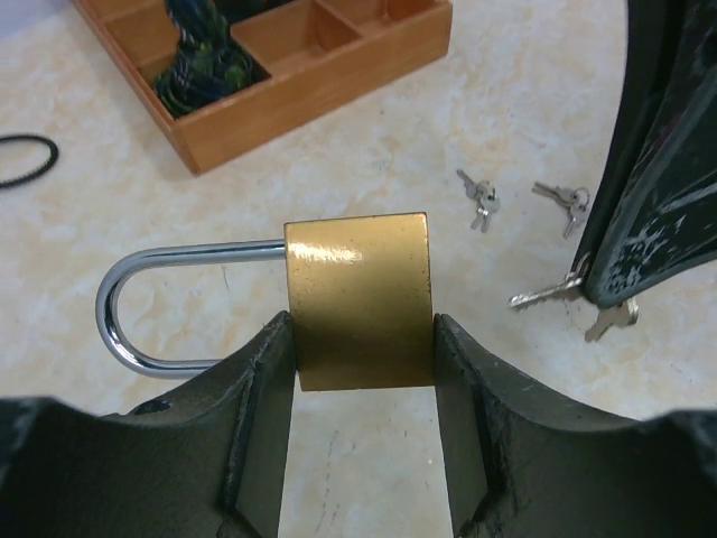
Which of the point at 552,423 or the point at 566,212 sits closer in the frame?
the point at 552,423

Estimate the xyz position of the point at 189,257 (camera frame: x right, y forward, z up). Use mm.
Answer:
(-59, 147, 4)

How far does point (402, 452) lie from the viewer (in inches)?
9.07

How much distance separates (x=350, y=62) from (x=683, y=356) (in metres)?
0.310

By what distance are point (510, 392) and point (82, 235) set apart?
331 millimetres

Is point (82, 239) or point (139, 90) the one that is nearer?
point (82, 239)

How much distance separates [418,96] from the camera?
381 millimetres

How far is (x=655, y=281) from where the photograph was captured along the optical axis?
14.6 centimetres

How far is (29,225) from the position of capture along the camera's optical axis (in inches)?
12.65

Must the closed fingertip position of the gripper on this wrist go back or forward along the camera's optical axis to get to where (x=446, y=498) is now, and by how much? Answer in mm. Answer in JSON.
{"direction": "forward", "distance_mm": 69}

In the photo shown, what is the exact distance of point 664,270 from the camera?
144 mm

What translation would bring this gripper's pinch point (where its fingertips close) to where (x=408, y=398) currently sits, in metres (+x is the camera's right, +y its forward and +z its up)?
(0.024, 0.096, -0.053)

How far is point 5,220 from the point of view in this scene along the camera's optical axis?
32.5cm

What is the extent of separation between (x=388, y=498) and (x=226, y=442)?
0.175m

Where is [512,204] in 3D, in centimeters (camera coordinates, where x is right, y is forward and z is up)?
(10.7, 31.5, 4.7)

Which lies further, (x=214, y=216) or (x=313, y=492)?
(x=214, y=216)

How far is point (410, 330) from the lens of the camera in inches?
5.36

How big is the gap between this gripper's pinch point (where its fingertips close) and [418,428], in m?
0.113

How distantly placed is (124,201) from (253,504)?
1.008ft

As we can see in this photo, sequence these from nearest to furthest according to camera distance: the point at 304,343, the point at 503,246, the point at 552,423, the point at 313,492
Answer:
1. the point at 552,423
2. the point at 304,343
3. the point at 313,492
4. the point at 503,246

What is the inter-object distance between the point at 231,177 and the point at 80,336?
15.2 cm

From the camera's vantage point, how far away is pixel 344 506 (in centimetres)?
21.8

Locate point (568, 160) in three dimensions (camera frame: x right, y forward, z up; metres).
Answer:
(0.158, 0.336, 0.084)

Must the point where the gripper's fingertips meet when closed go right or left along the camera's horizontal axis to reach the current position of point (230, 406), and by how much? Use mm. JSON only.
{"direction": "left", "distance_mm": 24}

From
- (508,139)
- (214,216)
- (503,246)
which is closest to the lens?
(503,246)

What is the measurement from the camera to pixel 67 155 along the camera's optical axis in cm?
36.0

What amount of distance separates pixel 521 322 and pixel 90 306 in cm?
27.6
